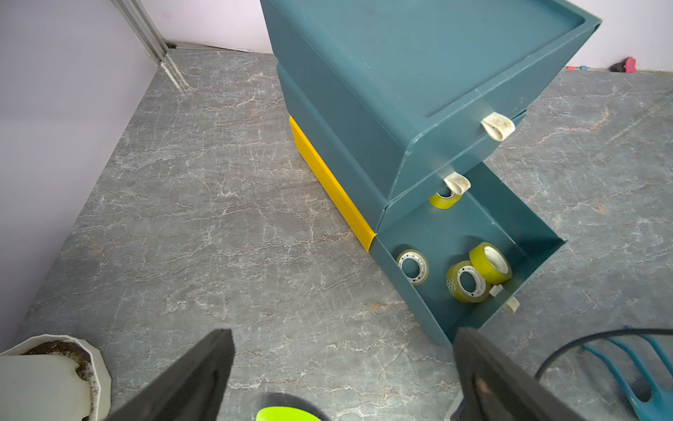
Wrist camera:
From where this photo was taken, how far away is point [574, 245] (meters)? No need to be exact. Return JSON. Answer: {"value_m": 0.33}
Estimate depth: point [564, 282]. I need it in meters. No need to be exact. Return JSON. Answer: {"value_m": 0.31}
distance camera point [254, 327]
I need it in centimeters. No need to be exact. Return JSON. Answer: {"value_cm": 30}
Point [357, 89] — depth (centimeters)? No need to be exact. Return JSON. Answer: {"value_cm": 15}
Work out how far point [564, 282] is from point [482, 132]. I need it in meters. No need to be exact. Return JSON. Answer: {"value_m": 0.27}
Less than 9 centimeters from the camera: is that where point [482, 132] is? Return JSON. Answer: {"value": false}
